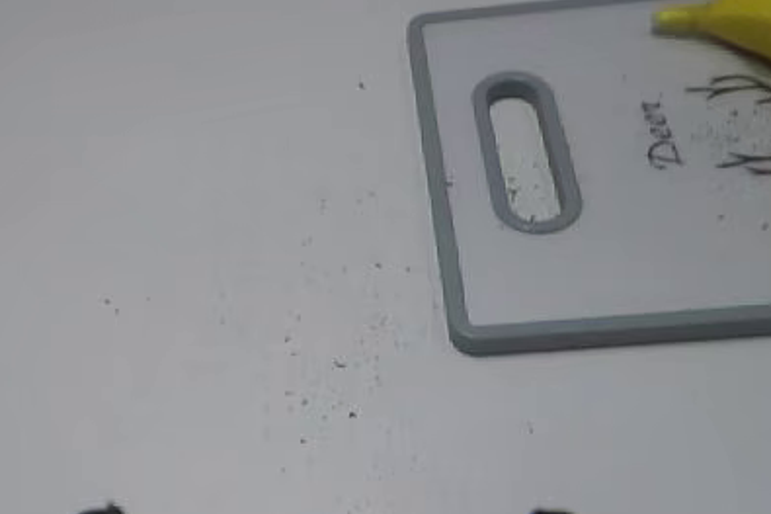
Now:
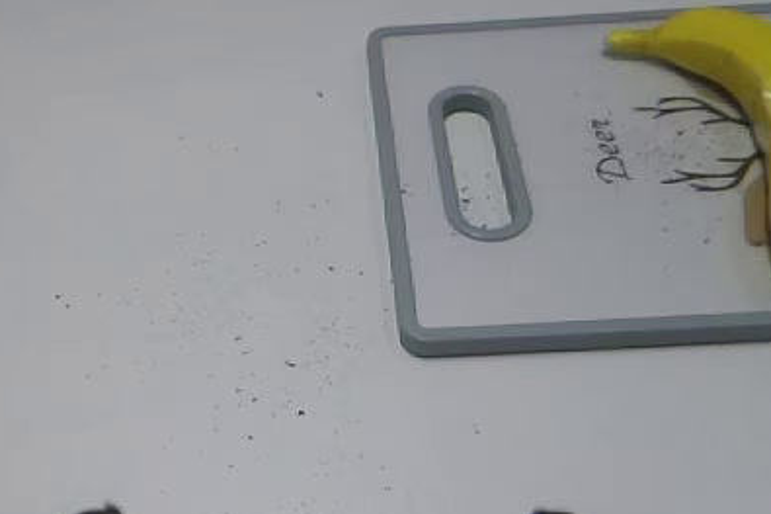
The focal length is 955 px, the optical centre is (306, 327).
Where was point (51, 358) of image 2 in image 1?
[102, 364]
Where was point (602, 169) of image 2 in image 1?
[653, 154]
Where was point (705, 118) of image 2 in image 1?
[761, 97]
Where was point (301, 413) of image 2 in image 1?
[352, 414]
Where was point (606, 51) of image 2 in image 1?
[654, 30]
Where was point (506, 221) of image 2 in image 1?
[555, 212]
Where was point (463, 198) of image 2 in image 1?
[510, 189]
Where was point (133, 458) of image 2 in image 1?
[186, 463]
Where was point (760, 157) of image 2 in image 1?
out of view
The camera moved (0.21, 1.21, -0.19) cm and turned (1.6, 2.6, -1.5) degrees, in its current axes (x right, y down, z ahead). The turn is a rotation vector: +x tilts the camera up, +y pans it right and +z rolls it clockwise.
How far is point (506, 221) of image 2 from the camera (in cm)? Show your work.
Same point in image 1: (555, 212)
Lens distortion: small
Without the rotation = (555, 212) rotated by (-1.6, -2.6, 1.5) degrees = (511, 246)
Parallax in y = 246 − 221 = 25 px
Pixels from centre = 246 − 327 = -81 px
Depth = (focal length × move down − pixels from centre × move ahead) / parallax = (955 × 1.21 − (-81) × (-0.19)) / 25 = (1155.55 − 15.39) / 25 = 1140.16 / 25 = 45.6 cm
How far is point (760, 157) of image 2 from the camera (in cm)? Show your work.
Same point in image 1: out of view, so can't triangulate
Depth ≈ 46.2 cm
